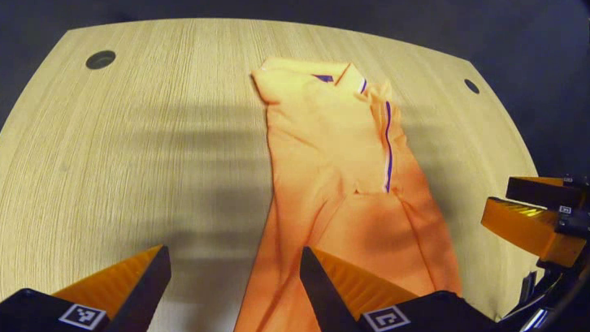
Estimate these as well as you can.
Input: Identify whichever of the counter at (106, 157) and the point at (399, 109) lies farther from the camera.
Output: point at (399, 109)
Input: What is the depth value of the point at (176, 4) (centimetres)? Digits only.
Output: 35.9
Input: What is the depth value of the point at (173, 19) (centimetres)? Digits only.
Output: 41.8
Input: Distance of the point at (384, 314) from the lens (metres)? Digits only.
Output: 0.081
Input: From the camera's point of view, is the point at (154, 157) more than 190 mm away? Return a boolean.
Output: True
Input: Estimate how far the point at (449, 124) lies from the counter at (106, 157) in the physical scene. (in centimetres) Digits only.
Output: 57.1
